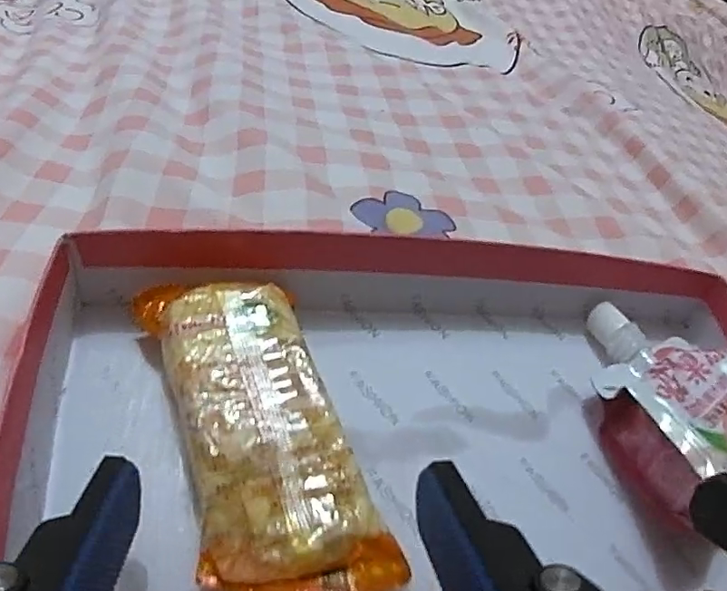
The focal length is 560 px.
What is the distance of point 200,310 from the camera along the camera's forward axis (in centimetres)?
15.4

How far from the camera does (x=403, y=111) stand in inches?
14.53

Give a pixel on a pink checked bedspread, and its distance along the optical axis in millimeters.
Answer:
[208,88], 320 millimeters

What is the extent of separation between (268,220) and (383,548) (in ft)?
0.496

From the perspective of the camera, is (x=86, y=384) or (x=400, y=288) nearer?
(x=86, y=384)

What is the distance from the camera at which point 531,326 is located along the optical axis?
21.3 cm

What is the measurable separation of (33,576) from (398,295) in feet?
0.495

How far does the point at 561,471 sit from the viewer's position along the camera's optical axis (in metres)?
0.172

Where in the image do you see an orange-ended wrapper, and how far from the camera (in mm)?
[266,432], 136 mm

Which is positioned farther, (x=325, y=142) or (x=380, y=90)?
(x=380, y=90)

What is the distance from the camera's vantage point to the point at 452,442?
170 millimetres

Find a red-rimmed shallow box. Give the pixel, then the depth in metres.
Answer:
(31, 360), 0.129 metres

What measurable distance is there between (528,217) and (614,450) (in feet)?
0.504

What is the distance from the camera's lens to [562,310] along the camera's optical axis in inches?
8.57

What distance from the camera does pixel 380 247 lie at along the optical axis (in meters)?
0.185

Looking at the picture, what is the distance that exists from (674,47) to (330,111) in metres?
0.808

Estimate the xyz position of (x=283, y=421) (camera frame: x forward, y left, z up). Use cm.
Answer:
(13.9, 2.0, -3.3)

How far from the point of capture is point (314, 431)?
0.461ft

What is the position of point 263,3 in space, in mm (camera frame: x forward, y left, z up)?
(480, 87, 285)

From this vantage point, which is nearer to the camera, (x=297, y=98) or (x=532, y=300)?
(x=532, y=300)
